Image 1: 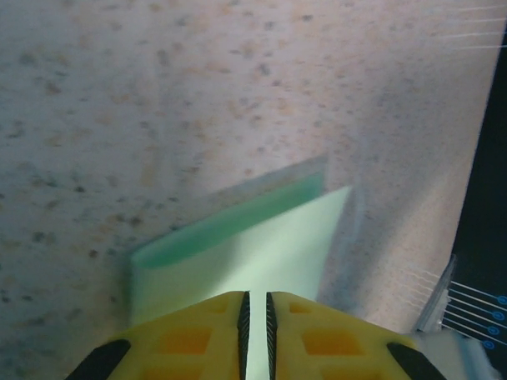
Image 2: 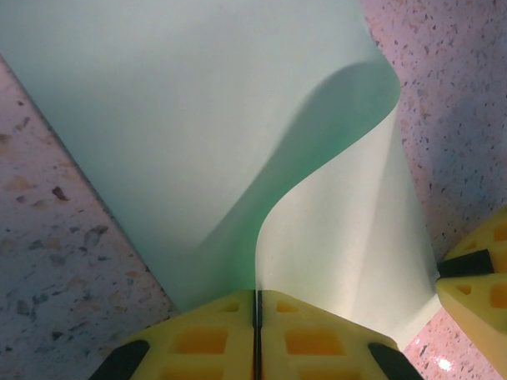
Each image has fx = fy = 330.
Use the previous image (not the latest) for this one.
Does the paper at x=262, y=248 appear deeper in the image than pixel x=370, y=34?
Nope
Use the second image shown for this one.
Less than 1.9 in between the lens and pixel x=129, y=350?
Nope
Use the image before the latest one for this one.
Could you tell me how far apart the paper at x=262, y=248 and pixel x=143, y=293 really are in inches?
2.0 in
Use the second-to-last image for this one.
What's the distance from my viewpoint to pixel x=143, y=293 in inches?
3.4 in
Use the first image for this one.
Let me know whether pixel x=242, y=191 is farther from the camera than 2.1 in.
Yep
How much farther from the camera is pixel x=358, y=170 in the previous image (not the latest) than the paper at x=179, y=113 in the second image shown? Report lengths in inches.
3.7 in
